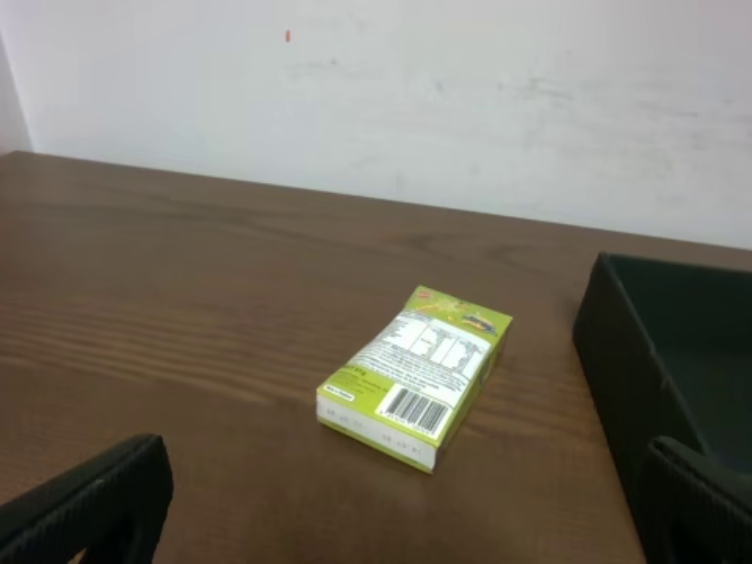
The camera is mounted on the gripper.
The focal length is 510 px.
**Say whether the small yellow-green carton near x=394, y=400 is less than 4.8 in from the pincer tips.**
No.

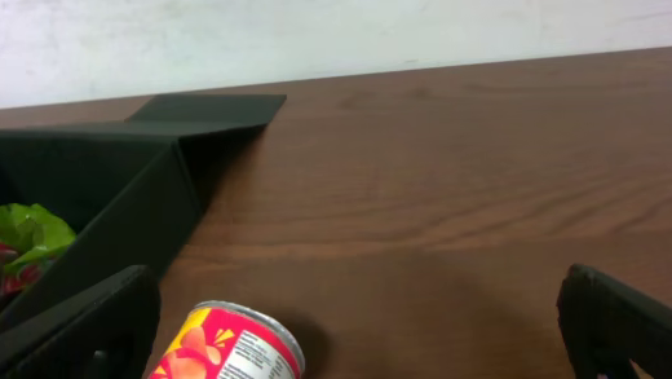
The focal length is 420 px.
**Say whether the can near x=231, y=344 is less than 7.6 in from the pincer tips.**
Yes.

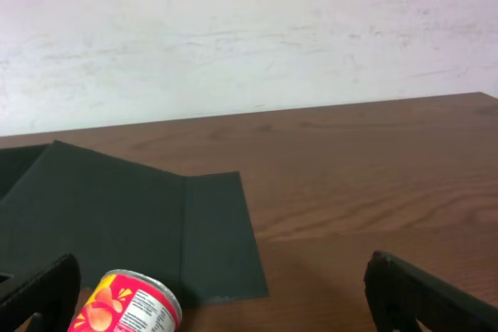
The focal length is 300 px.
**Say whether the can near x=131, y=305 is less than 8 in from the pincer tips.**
Yes.

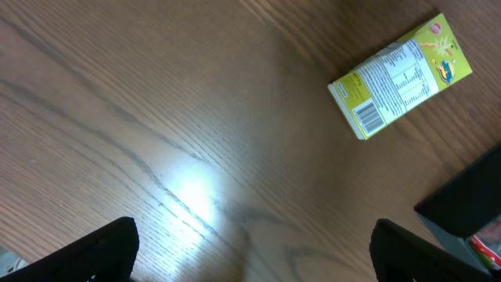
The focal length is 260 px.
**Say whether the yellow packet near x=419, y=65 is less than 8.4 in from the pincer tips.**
No.

